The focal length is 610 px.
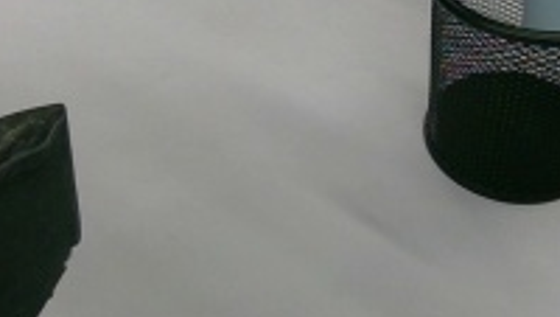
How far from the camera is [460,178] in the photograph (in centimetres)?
27.5

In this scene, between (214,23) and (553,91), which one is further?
(214,23)

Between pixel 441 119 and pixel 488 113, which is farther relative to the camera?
pixel 441 119

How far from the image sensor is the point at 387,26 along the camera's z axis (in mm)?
358

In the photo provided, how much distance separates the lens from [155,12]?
1.284 feet

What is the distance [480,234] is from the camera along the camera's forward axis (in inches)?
10.30

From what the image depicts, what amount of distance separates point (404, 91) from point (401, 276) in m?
0.109

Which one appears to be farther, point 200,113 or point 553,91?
point 200,113

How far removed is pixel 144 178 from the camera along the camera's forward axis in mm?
302

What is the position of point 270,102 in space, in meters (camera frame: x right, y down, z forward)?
(-0.005, -0.031, 0.327)

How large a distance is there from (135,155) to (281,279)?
0.341 feet

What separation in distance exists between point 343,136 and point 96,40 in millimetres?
173

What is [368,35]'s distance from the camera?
0.355 m

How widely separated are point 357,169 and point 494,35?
0.106m

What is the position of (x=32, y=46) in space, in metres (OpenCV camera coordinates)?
(-0.153, -0.070, 0.380)

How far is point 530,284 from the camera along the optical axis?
244 millimetres

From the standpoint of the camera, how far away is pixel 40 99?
0.347 meters

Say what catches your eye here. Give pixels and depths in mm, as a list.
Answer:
- cup [541,51]: 202 mm
